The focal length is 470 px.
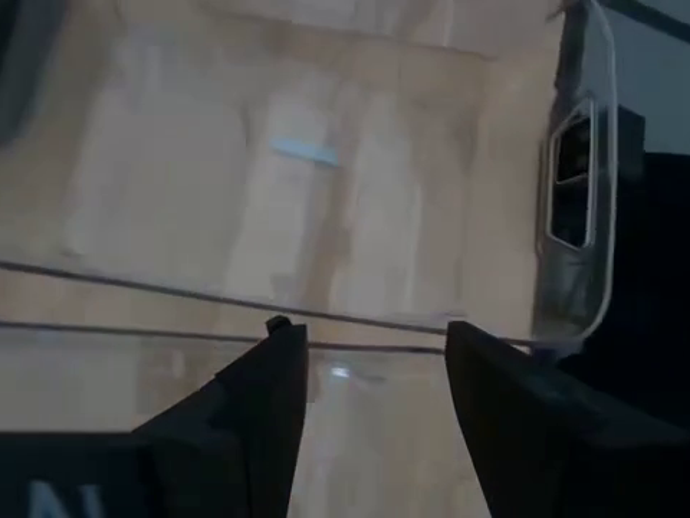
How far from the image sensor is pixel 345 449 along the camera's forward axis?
27.8cm

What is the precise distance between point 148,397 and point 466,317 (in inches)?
7.99

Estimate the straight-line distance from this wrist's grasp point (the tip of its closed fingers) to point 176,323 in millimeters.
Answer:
183

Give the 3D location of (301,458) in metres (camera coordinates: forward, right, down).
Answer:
(0.269, -0.026, 0.116)

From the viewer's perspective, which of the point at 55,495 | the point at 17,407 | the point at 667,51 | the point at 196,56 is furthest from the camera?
the point at 667,51

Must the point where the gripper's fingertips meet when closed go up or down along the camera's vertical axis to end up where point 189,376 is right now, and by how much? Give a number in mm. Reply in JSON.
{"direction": "down", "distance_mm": 45}

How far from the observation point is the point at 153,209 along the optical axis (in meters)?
0.264

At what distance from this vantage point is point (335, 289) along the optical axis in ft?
0.954

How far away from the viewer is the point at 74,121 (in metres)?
0.259

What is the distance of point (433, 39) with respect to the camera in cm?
34.1

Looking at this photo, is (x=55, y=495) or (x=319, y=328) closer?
(x=55, y=495)

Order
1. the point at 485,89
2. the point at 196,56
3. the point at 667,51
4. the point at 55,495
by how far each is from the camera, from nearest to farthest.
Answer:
the point at 55,495, the point at 196,56, the point at 485,89, the point at 667,51

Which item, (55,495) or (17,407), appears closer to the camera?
(55,495)

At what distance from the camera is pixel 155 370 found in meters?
0.252

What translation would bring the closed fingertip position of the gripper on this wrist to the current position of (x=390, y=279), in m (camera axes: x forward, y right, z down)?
(0.194, 0.020, -0.007)

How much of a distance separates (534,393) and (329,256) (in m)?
0.227

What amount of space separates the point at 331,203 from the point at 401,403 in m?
0.134

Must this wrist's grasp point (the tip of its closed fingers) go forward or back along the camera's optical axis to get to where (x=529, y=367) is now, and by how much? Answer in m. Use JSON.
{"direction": "back", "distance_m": 0.030}

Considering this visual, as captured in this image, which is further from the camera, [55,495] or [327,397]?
[327,397]

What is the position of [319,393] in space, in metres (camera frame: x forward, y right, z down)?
(0.278, -0.015, 0.081)

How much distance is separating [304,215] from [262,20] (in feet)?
0.430

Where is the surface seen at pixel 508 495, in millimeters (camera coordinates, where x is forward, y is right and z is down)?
(77, 27, 39)

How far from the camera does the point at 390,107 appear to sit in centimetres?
32.2

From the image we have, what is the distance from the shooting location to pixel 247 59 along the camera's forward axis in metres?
0.295

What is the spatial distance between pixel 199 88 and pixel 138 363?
165 mm

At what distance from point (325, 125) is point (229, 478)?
0.909 feet

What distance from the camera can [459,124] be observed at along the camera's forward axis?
33.9 cm
